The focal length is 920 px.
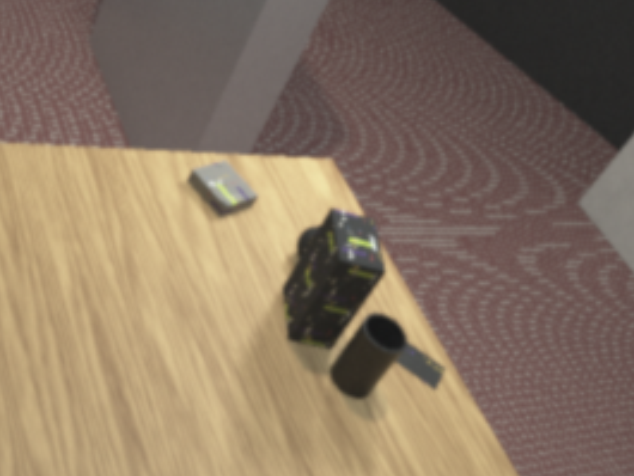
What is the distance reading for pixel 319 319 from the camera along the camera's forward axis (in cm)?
125.6

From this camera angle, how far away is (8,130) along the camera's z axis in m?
2.456

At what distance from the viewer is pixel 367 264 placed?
119.7cm

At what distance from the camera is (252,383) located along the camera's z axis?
1200mm

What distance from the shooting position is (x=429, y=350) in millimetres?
1398

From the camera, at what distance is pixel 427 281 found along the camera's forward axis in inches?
110.20

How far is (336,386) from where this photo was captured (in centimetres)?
126.0
